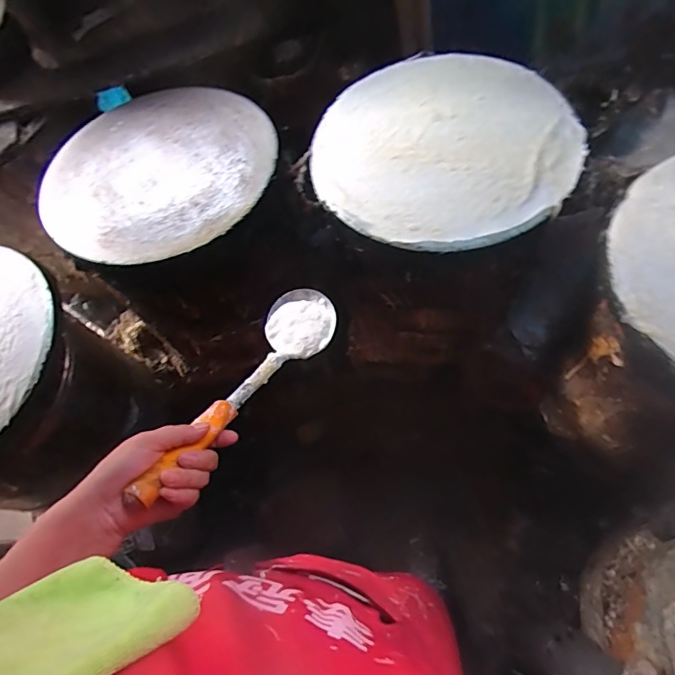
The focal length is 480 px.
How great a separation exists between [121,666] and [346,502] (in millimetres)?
1157

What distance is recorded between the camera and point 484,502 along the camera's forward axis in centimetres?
124.1

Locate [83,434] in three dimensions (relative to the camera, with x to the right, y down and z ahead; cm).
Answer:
(-40.9, 15.7, 75.9)

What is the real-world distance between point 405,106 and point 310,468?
952mm

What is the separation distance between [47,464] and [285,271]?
494 mm

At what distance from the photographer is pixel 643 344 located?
1.786ft

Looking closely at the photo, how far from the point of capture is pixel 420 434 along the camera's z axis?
131.1 centimetres

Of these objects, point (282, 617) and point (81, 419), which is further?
point (81, 419)

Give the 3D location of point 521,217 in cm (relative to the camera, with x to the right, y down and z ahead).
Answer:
(24.0, -15.5, 63.3)

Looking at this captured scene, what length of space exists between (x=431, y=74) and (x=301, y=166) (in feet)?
0.811

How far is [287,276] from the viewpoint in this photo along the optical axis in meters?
0.868

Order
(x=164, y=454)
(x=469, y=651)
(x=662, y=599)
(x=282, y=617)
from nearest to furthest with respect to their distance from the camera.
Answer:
1. (x=282, y=617)
2. (x=164, y=454)
3. (x=662, y=599)
4. (x=469, y=651)

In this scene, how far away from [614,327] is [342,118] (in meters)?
0.496

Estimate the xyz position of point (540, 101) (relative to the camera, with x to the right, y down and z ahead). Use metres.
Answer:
(0.297, -0.345, 0.718)

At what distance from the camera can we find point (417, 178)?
67.5 centimetres

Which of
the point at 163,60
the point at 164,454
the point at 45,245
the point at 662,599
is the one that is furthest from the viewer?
the point at 45,245

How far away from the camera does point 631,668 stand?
0.620 metres

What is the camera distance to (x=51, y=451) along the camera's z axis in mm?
735

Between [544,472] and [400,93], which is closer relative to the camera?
[400,93]

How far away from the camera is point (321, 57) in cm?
96.2

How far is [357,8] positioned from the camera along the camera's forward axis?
93.0cm

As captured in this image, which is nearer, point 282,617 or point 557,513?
point 282,617

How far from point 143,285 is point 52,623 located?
55.8 centimetres
